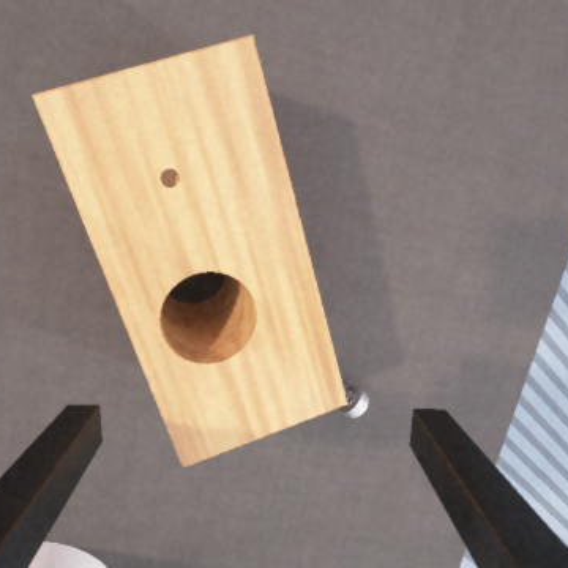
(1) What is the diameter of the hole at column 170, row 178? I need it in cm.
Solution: 0.4 cm
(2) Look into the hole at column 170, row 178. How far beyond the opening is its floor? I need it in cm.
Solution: 0.4 cm
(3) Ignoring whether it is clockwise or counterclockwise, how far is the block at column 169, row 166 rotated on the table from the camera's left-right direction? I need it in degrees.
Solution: 75°
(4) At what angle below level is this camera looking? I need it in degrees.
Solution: 69°
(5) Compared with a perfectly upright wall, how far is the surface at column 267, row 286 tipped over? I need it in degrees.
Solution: 90°
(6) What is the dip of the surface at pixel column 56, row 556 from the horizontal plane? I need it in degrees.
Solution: 90°
